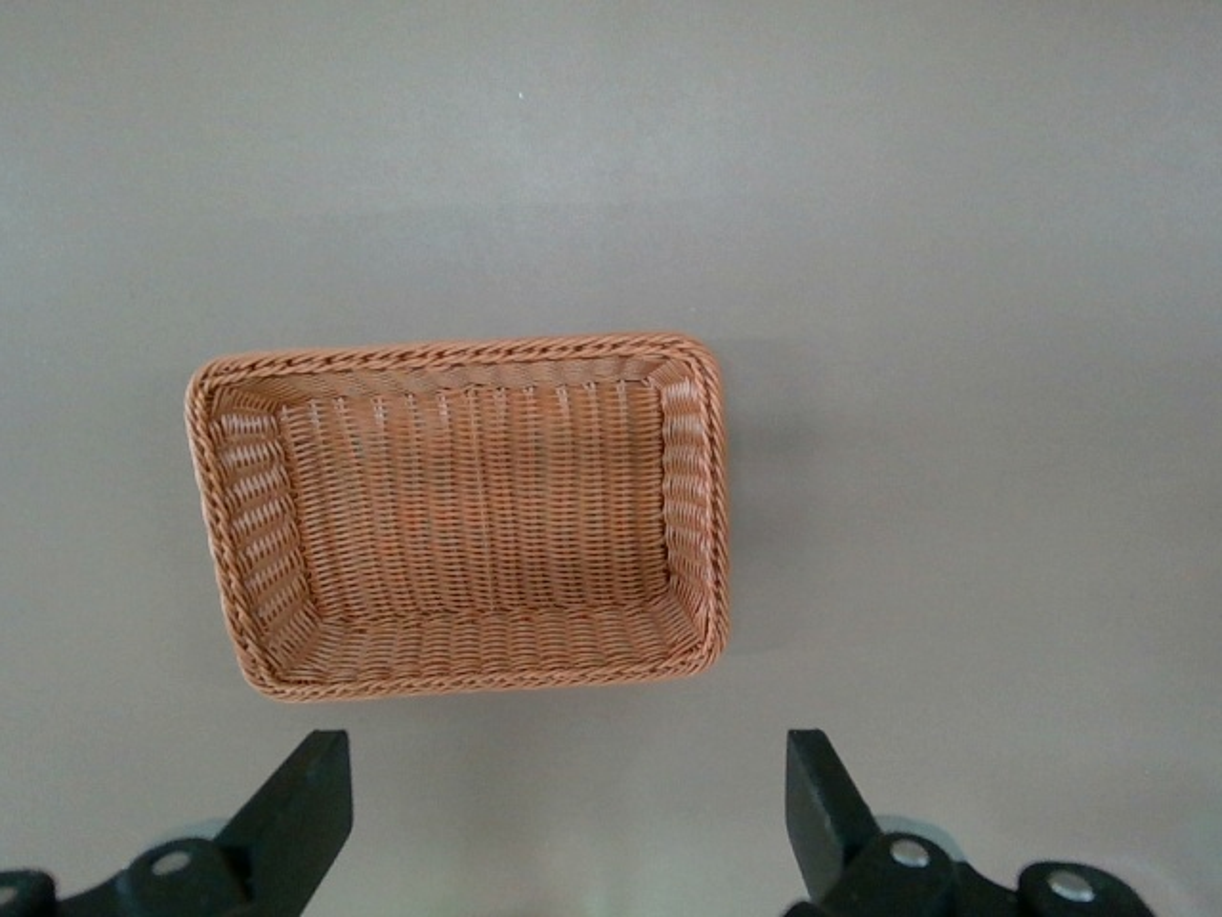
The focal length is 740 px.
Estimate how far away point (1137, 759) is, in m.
0.63
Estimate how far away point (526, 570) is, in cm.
56.3
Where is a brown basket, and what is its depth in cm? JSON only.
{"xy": [493, 514], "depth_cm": 55.2}
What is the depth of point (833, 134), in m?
0.50
